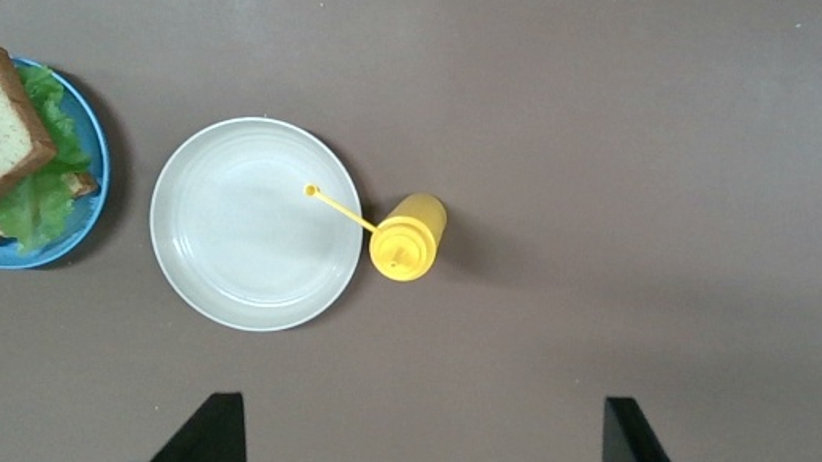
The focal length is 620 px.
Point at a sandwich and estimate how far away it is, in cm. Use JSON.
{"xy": [24, 162], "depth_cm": 52.1}
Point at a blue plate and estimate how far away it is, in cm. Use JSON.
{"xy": [2, 257], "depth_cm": 57.9}
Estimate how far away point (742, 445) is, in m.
0.59
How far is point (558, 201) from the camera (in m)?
0.57
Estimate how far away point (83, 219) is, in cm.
57.0
